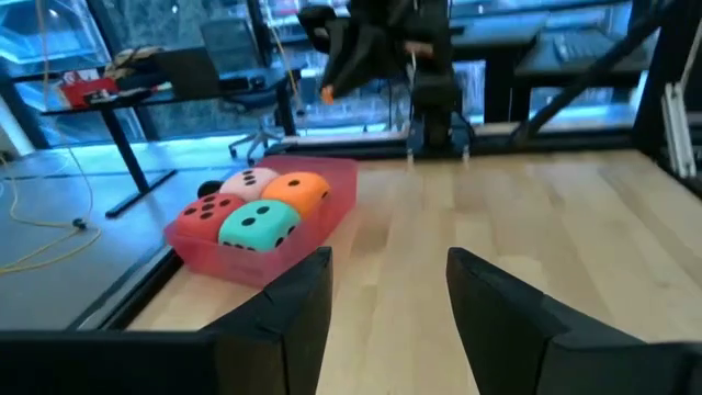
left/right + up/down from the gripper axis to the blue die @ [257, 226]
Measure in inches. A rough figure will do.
left by 5; down by 4
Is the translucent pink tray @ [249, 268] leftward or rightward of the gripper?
left
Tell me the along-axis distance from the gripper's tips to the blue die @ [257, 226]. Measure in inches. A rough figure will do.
11
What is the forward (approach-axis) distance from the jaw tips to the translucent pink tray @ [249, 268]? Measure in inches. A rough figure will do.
11
